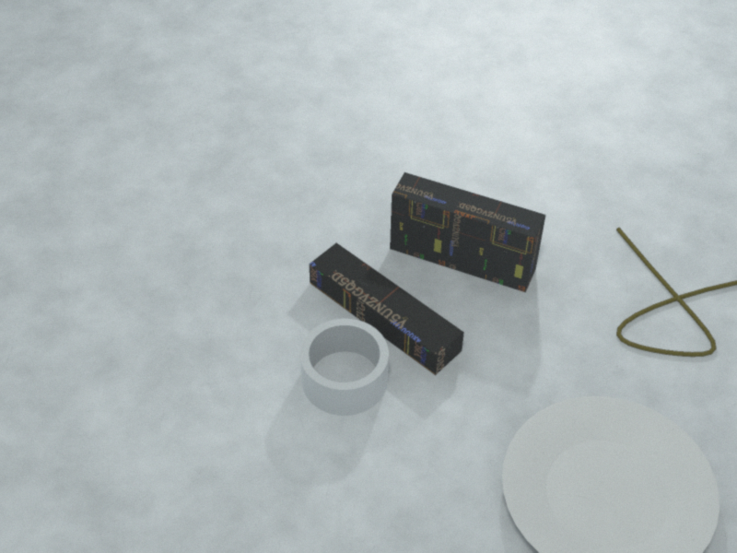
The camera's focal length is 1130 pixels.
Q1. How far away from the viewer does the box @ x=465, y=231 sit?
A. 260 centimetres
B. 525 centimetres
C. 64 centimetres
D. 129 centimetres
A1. D

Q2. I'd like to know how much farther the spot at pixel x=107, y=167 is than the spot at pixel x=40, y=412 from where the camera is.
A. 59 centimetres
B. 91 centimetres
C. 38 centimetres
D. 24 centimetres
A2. D

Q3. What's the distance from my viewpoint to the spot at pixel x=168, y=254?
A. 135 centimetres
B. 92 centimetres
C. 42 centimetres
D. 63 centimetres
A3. A

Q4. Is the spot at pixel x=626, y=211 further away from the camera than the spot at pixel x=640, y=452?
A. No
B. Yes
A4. B

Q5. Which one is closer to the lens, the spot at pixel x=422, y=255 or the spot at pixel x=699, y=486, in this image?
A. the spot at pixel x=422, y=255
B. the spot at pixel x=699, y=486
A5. B

